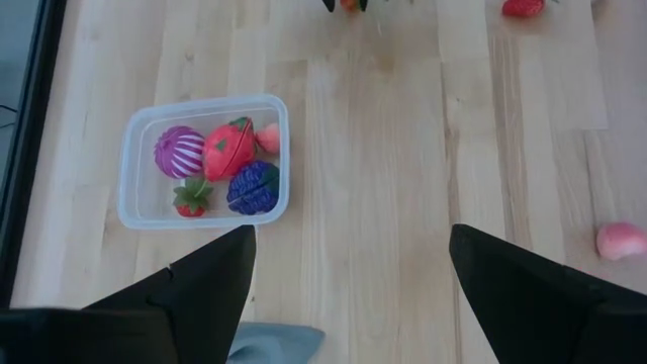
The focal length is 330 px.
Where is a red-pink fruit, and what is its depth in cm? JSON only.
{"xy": [229, 149], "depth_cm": 31.0}
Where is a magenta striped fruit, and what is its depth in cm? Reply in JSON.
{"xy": [179, 152], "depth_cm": 32.5}
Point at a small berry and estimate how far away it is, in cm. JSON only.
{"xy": [190, 197], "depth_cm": 32.4}
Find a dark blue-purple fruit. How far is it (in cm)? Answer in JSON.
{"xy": [253, 187], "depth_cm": 29.6}
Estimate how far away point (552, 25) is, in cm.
31.9
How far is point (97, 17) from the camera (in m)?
0.434
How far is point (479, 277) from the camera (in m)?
0.090
